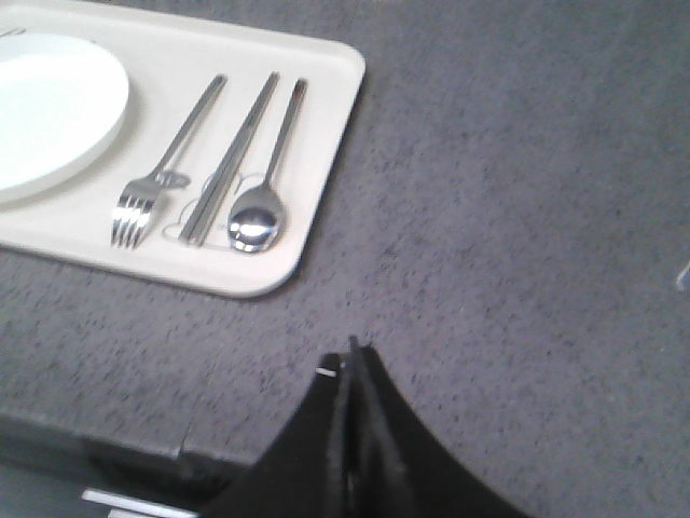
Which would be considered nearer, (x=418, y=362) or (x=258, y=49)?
(x=418, y=362)

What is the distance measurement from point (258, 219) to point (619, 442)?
0.821ft

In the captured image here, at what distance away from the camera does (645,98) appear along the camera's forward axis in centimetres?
46.4

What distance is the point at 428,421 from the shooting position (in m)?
0.28

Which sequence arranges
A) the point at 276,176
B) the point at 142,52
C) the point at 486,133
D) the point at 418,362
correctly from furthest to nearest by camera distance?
the point at 142,52, the point at 486,133, the point at 276,176, the point at 418,362

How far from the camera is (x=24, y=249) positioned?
34.8 cm

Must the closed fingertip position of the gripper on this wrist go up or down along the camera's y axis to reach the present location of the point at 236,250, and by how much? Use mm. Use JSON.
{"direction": "up", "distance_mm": 29}

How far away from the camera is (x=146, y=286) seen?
0.33 metres

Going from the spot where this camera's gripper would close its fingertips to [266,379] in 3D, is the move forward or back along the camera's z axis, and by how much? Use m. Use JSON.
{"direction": "forward", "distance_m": 0.181}

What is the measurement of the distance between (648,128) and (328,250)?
11.47 inches

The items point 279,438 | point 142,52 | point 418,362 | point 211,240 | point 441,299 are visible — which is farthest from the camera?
point 142,52

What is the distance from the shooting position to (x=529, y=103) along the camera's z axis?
45.7 cm

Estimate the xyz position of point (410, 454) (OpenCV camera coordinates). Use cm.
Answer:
(1.0, 2.9, 7.4)

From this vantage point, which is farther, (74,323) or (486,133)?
(486,133)

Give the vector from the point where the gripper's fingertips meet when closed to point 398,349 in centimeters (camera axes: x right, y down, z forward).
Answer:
(3.0, 2.8, 19.3)

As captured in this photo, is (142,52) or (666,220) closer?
(666,220)

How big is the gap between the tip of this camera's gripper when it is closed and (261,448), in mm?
179

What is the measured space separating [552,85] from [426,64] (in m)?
0.11

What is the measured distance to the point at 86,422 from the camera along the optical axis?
0.923ft

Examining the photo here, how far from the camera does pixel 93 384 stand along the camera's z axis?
0.29 meters

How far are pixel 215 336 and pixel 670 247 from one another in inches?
12.00

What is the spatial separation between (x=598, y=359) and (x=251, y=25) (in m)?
0.42

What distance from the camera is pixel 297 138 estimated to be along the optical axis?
1.383ft

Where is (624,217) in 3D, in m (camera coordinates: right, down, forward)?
(0.200, -0.021, 0.378)

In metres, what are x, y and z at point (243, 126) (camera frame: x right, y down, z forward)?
(-0.078, -0.095, 0.423)

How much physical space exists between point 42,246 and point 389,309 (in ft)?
0.75

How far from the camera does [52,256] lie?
34.6 centimetres
